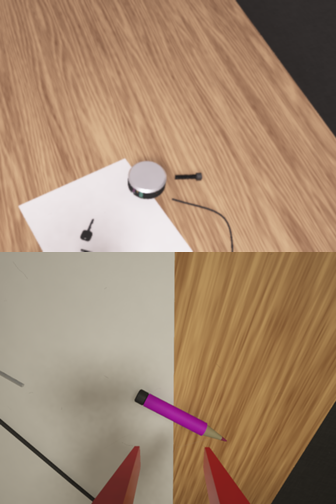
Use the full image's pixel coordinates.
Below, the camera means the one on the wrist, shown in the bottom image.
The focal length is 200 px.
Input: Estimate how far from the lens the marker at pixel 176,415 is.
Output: The marker at pixel 176,415 is at a depth of 7.0 in.
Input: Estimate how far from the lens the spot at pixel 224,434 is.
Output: The spot at pixel 224,434 is at a depth of 7.6 in.
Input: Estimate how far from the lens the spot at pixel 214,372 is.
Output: The spot at pixel 214,372 is at a depth of 6.8 in.
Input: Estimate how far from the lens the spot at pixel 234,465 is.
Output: The spot at pixel 234,465 is at a depth of 8.0 in.
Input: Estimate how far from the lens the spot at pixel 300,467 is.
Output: The spot at pixel 300,467 is at a depth of 43.7 in.
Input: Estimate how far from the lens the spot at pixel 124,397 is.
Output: The spot at pixel 124,397 is at a depth of 7.6 in.
